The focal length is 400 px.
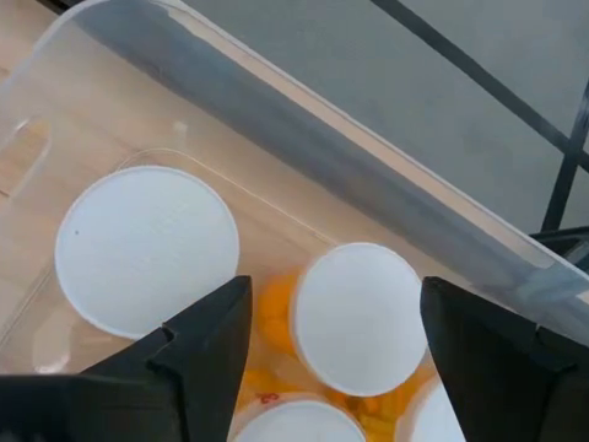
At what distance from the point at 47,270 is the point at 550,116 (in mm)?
1770

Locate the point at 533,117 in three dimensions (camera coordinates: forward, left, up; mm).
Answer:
(1467, -898, 390)

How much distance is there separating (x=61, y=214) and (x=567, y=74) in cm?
194.0

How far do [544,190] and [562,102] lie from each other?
16.17 inches

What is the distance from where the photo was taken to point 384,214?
0.208m

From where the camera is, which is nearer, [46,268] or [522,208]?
[46,268]

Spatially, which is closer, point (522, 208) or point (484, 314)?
point (484, 314)

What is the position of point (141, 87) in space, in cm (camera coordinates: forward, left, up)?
(19.9, 7.5, 6.6)

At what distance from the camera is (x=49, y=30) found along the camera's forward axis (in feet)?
0.619

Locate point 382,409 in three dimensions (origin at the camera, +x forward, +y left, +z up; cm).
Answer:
(16.5, -3.7, -7.9)

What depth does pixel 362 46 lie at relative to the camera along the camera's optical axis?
129.3cm

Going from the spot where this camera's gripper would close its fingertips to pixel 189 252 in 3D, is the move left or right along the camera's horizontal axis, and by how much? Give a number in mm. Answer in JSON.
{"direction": "left", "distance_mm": 45}

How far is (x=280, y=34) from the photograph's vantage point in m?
1.214

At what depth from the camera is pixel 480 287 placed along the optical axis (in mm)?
213

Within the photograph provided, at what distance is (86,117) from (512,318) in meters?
0.190

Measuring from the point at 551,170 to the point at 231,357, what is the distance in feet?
5.492

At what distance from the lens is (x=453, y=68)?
1388mm

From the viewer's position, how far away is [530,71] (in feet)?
4.960

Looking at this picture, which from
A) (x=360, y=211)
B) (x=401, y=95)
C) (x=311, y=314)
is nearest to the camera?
(x=311, y=314)

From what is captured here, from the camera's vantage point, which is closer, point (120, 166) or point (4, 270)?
point (4, 270)

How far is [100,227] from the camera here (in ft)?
0.363

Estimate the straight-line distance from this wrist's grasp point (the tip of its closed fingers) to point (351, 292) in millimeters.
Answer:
19

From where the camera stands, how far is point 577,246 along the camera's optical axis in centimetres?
21.9

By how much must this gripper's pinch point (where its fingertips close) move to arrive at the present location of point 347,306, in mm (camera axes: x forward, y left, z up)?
(17, -3, -8)

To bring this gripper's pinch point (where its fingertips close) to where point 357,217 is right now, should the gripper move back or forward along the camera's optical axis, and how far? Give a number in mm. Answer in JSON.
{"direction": "forward", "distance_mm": 99}

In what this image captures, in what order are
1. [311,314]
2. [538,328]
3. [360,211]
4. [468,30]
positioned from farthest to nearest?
[468,30] → [360,211] → [311,314] → [538,328]

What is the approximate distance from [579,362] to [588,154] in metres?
1.903
